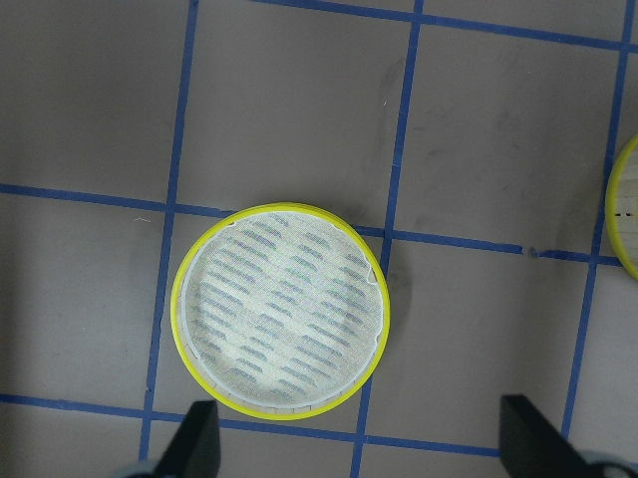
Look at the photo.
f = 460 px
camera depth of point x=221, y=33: 50.1cm.
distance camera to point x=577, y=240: 52.4cm.
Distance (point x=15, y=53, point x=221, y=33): 22.6cm.
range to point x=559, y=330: 53.0cm.
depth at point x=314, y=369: 49.6cm.
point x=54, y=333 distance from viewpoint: 51.8cm.
